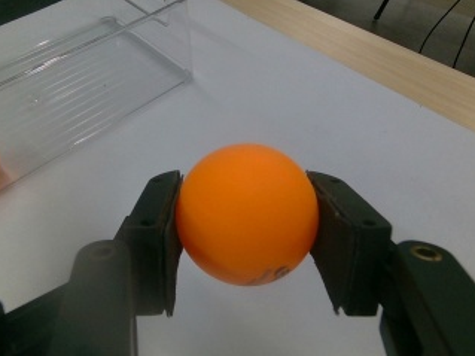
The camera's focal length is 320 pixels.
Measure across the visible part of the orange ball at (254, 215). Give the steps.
Physical size: about 3.7 cm
Edges: (176, 215), (317, 215)
Apparent size = 317 - 176 = 141 px
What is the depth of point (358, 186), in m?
0.227
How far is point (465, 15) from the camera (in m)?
1.145
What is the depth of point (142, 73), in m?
0.305
